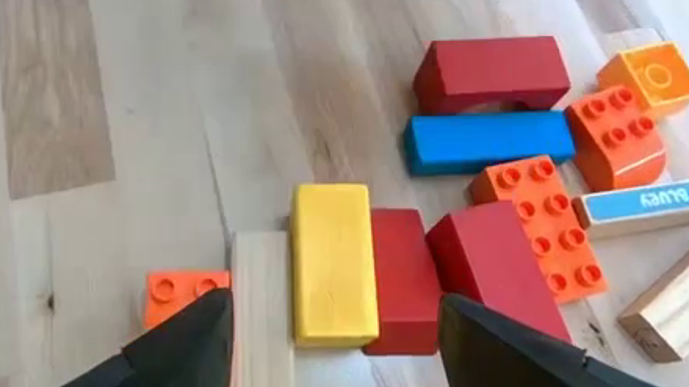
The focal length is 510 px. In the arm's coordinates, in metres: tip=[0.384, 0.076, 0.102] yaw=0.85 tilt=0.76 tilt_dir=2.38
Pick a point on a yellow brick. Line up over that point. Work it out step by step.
Yellow brick: at (332, 260)
Where the gripper would land: (309, 373)
Gap right in the picture ≈ 0.007 m
Gap up in the picture ≈ 0.038 m
Picture right, in the arm's axes = (cos(yaw), sin(yaw)) = (cos(0.85), sin(0.85)) = (0.660, 0.751)
Picture up, in the arm's axes = (-sin(yaw), cos(yaw)) = (-0.751, 0.660)
Move = gap right × picture right + gap up × picture up = 0.007 × (0.660, 0.751) + 0.038 × (-0.751, 0.660) = (-0.024, 0.030) m
Target = tip + move = (0.384, 0.076) + (-0.024, 0.030) = (0.360, 0.106) m
Distance to move = √((-0.024)² + 0.030²) = 0.038 m
Already lined up (within 0.02 m)? 0.038 ≥ 0.02, so no
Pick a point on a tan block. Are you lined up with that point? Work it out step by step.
Tan block: at (262, 325)
Where the gripper would land: (309, 373)
Gap right in the picture ≈ -0.020 m
Gap up in the picture ≈ 0.016 m
Picture right, in the arm's axes = (cos(yaw), sin(yaw)) = (cos(0.85), sin(0.85)) = (0.660, 0.751)
Picture up, in the arm's axes = (-sin(yaw), cos(yaw)) = (-0.751, 0.660)
Move = gap right × picture right + gap up × picture up = -0.020 × (0.660, 0.751) + 0.016 × (-0.751, 0.660) = (-0.025, -0.004) m
Target = tip + move = (0.384, 0.076) + (-0.025, -0.004) = (0.359, 0.072) m
Distance to move = √((-0.025)² + (-0.004)²) = 0.025 m
Lined up (within 0.02 m)? 0.025 ≥ 0.02, so no
